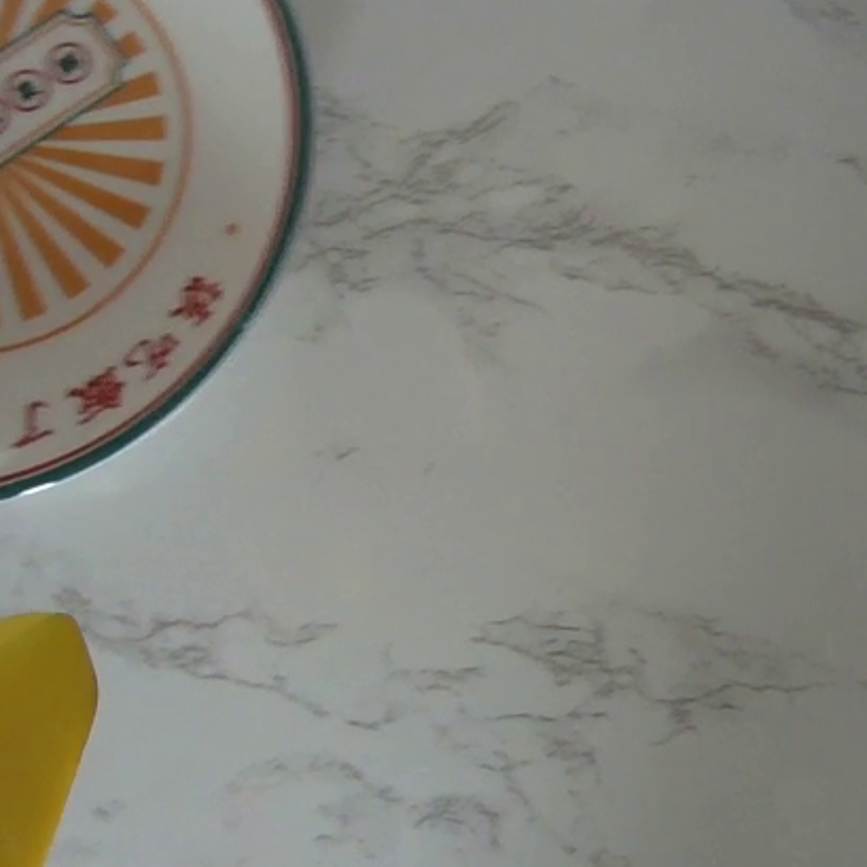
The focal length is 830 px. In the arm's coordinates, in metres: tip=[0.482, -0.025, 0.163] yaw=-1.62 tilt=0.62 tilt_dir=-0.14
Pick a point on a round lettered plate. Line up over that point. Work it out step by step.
Round lettered plate: pixel (68, 83)
Going straight down, the gripper lands at: (479, 562)
Offset right in the image ~ -0.121 m
Offset up in the image ~ 0.137 m
Image right, in the arm's axes = (cos(yaw), sin(yaw)) = (cos(-1.62), sin(-1.62)) = (-0.049, -0.999)
Image up, in the arm's axes = (-sin(yaw), cos(yaw)) = (0.999, -0.049)
Move = offset right * image right + offset up * image up = -0.121 * (-0.049, -0.999) + 0.137 * (0.999, -0.049) = (0.143, 0.114) m
Goal = tip + move = (0.482, -0.025) + (0.143, 0.114) = (0.625, 0.089) m
Distance to move = sqrt(0.143**2 + 0.114**2) = 0.183 m
Already lined up (within 0.02 m)? 0.183 >= 0.02, so no
